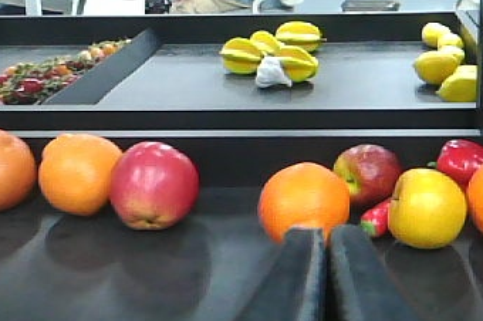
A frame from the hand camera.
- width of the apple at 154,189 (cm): 9
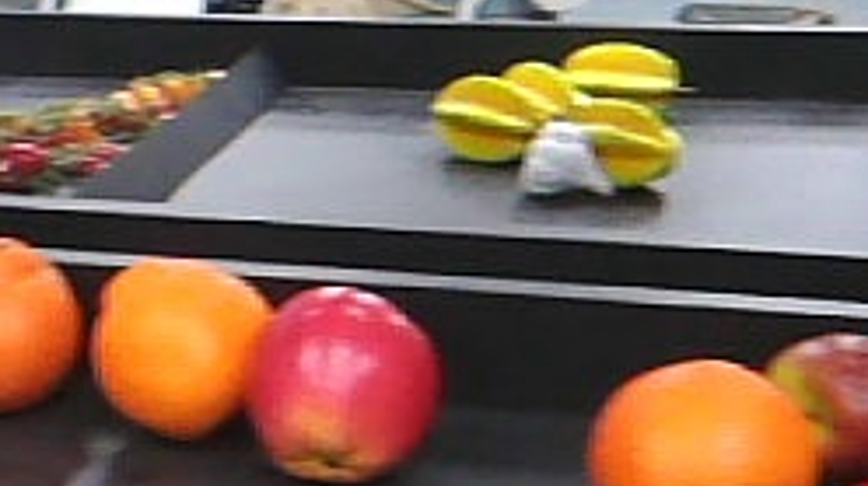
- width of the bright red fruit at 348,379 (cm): 9
